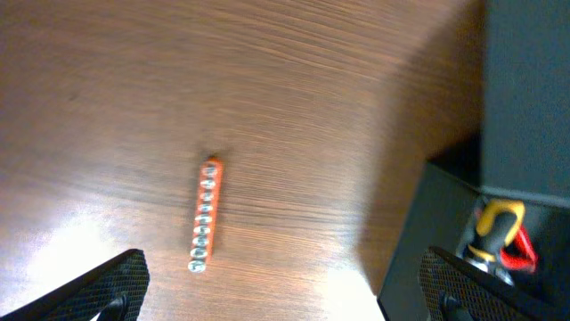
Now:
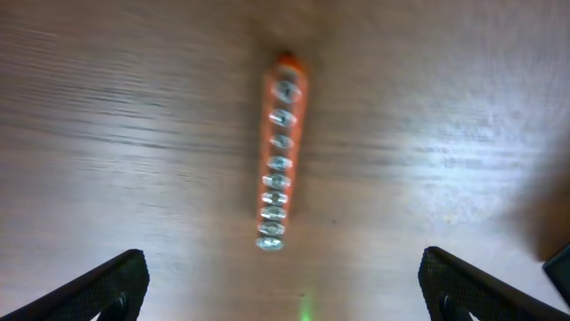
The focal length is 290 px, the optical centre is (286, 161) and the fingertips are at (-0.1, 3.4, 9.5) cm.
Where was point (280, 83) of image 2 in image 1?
[208, 168]
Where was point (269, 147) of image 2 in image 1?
[200, 199]
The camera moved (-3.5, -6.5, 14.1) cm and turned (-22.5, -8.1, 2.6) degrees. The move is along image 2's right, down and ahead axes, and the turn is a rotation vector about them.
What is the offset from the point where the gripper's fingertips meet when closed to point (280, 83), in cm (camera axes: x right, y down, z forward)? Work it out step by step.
Match in image 1: (208, 168)
Lens distortion: small
Without the rotation = (208, 168) rotated by (22.5, 8.1, -2.6) degrees = (245, 53)
Parallax in x = 245 - 280 = -35 px
Pixels from centre = 245 - 286 = -41 px
Depth = (focal length * move right - pixels from centre * move ahead) / parallax = (290 * (-3.5) - (-41) * 14.1) / (-35) = (-1015 - (-578.1)) / (-35) = -436.9 / (-35) = 12.5 cm
Right of the camera = (x - centre x) * depth / focal length = (280 - 286) * 12.5 / 290 = -0.3 cm
Down from the camera = (y - centre y) * depth / focal length = (83 - 161) * 12.5 / 290 = -3.4 cm
Offset = (right, down, depth) - fingertips = (-0.3, -3.4, 12.5) - (-0.1, 3.4, 9.5) = (-0.2, -6.8, 3.0) cm
Between the fingers? no
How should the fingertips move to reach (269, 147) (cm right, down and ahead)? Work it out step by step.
Match in image 1: (200, 199)
Lens distortion: small
Without the rotation = (200, 199) rotated by (22.5, 8.1, -2.6) degrees = (241, 87)
Parallax in y = 87 - 147 = -60 px
Pixels from centre = 87 - 161 = -74 px
Depth = (focal length * move down - pixels from centre * move ahead) / parallax = (290 * (-6.5) - (-74) * 14.1) / (-60) = (-1885 - (-1043.4)) / (-60) = -841.6 / (-60) = 14.0 cm
Right of the camera = (x - centre x) * depth / focal length = (269 - 286) * 14.0 / 290 = -0.8 cm
Down from the camera = (y - centre y) * depth / focal length = (147 - 161) * 14.0 / 290 = -0.7 cm
Offset = (right, down, depth) - fingertips = (-0.8, -0.7, 14.0) - (-0.1, 3.4, 9.5) = (-0.7, -4.1, 4.5) cm
Between the fingers? no
